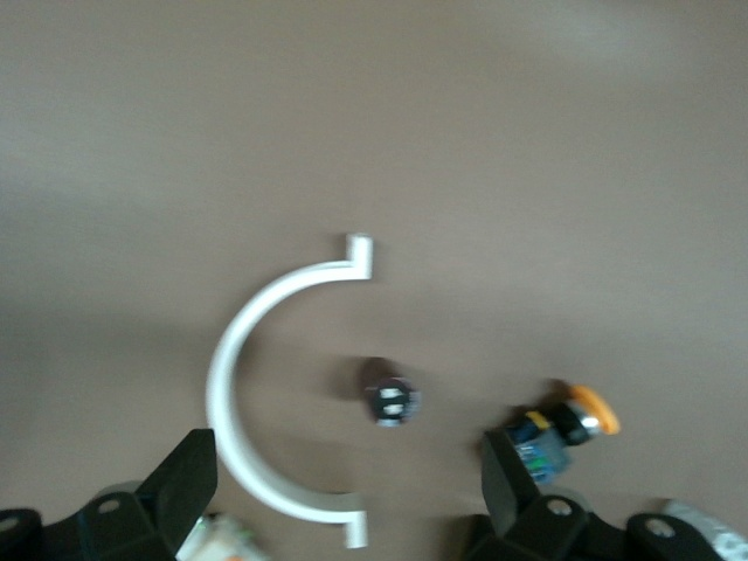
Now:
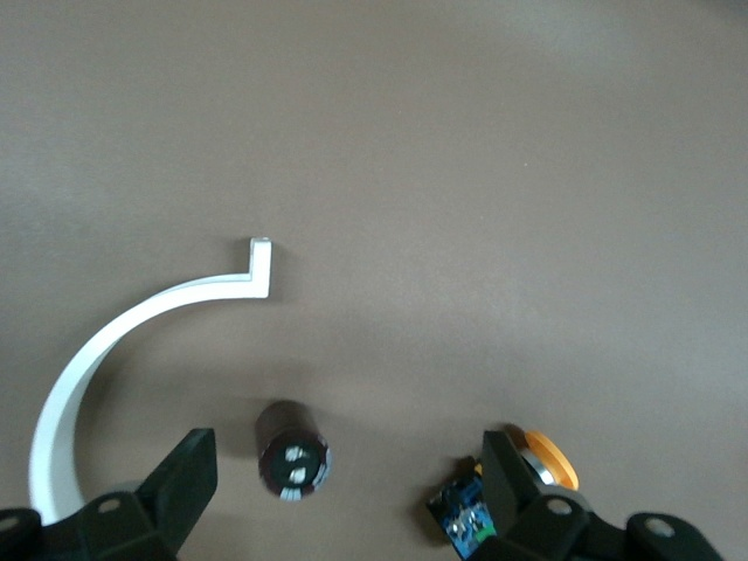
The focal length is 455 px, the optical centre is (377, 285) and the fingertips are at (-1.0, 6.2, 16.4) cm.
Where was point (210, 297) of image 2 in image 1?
[325, 280]
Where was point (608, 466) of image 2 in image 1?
[649, 417]
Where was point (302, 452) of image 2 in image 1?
[393, 393]
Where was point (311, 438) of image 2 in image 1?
[399, 384]
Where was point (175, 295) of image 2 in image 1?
[299, 278]
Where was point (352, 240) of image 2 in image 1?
[427, 231]
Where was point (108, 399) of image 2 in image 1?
[255, 354]
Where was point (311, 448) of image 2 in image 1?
[400, 390]
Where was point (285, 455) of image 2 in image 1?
[381, 394]
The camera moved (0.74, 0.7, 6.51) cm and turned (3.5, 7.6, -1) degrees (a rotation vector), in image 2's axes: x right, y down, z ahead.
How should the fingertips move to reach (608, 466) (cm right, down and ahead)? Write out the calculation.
In image 1: (649, 417)
Lens distortion: small
Without the rotation = (649, 417) rotated by (-3.5, -7.6, 1) degrees = (575, 442)
Parallax in x = 575 - 608 = -33 px
Pixels from centre = 575 - 377 = 198 px
Depth = (focal length * move right - pixels from centre * move ahead) / parallax = (455 * 0.74 - 198 * 6.51) / (-33) = (336.7 - 1288.98) / (-33) = -952.28 / (-33) = 28.9 cm
Right of the camera ≈ 14.8 cm
Down from the camera ≈ 11.7 cm
From the fingertips = (right, down, depth) - fingertips = (14.8, 11.7, 28.9) - (-1.0, 6.2, 16.4) = (15.8, 5.5, 12.5) cm
Between the fingers? no
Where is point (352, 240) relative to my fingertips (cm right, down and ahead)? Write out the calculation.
In image 1: (427, 231)
Lens distortion: small
Without the rotation = (427, 231) rotated by (-3.5, -7.6, 1) degrees = (367, 260)
Parallax in y = 260 - 240 = 20 px
Pixels from centre = 260 - 285 = -25 px
Depth = (focal length * move down - pixels from centre * move ahead) / parallax = (455 * 0.7 - (-25) * 6.51) / 20 = (318.5 - (-162.75)) / 20 = 481.25 / 20 = 24.1 cm
Right of the camera = (x - centre x) * depth / focal length = (352 - 377) * 24.1 / 455 = -1.3 cm
Down from the camera = (y - centre y) * depth / focal length = (240 - 285) * 24.1 / 455 = -2.4 cm
From the fingertips = (right, down, depth) - fingertips = (-1.3, -2.4, 24.1) - (-1.0, 6.2, 16.4) = (-0.3, -8.6, 7.7) cm
Between the fingers? no
